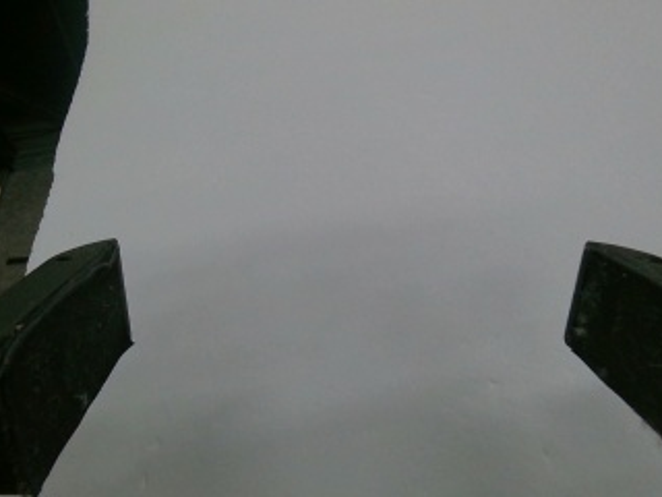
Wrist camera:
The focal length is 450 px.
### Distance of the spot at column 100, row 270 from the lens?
The camera is 7.7 centimeters from the spot at column 100, row 270.

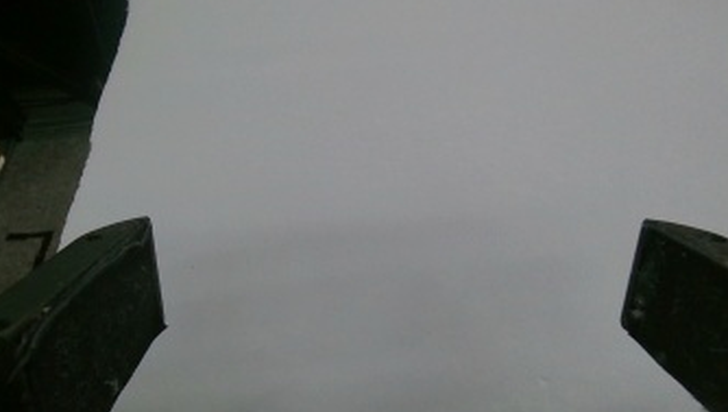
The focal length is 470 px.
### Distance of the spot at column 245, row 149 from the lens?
The camera is 18.0 centimeters from the spot at column 245, row 149.

